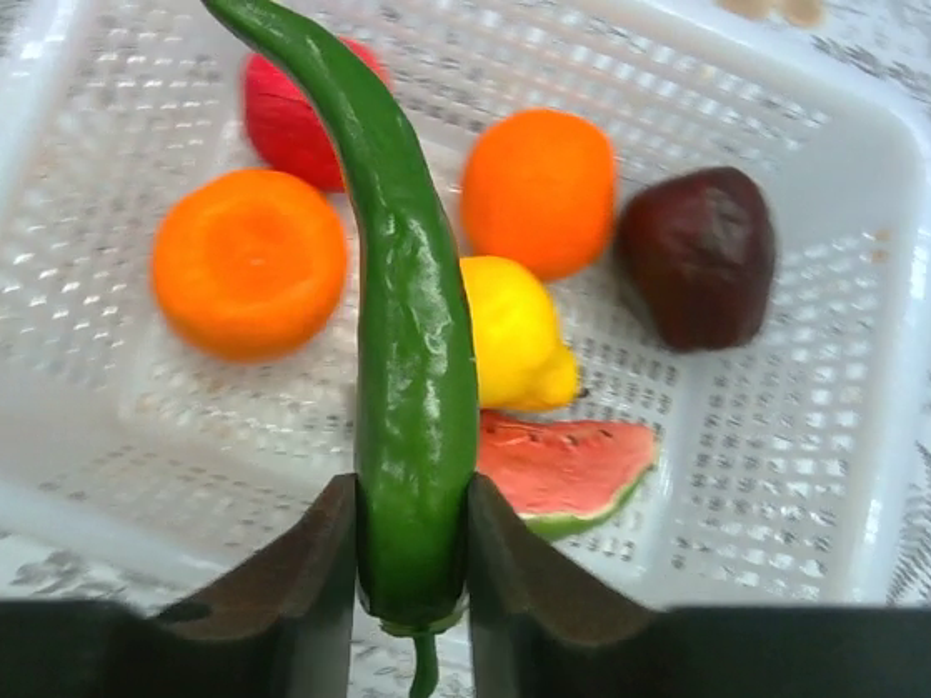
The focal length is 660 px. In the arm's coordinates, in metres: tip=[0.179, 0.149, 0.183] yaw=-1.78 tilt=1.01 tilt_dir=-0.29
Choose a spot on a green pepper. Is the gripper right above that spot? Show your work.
Green pepper: at (417, 383)
Where the gripper would land: (414, 491)
Error right in the picture ≈ -0.002 m
Error up in the picture ≈ 0.021 m
Picture right, in the arm's axes = (cos(yaw), sin(yaw)) = (cos(-1.78), sin(-1.78)) = (-0.208, -0.978)
Picture up, in the arm's axes = (-sin(yaw), cos(yaw)) = (0.978, -0.208)
Move = error right × picture right + error up × picture up = -0.002 × (-0.208, -0.978) + 0.021 × (0.978, -0.208) = (0.021, -0.002) m
Goal = tip + move = (0.179, 0.149) + (0.021, -0.002) = (0.200, 0.147) m
Length of the move = √(0.021² + (-0.002)²) = 0.021 m
Lined up (within 0.02 m)? 0.021 ≥ 0.02, so no
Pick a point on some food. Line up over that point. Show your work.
Food: at (695, 242)
Where the gripper would land: (414, 491)
Error right in the picture ≈ 0.133 m
Error up in the picture ≈ 0.106 m
Picture right, in the arm's axes = (cos(yaw), sin(yaw)) = (cos(-1.78), sin(-1.78)) = (-0.208, -0.978)
Picture up, in the arm's axes = (-sin(yaw), cos(yaw)) = (0.978, -0.208)
Move = error right × picture right + error up × picture up = 0.133 × (-0.208, -0.978) + 0.106 × (0.978, -0.208) = (0.076, -0.152) m
Goal = tip + move = (0.179, 0.149) + (0.076, -0.152) = (0.255, -0.003) m
Length of the move = √(0.076² + (-0.152)²) = 0.170 m
Lined up before the move (within 0.02 m)? 0.170 ≥ 0.02, so no
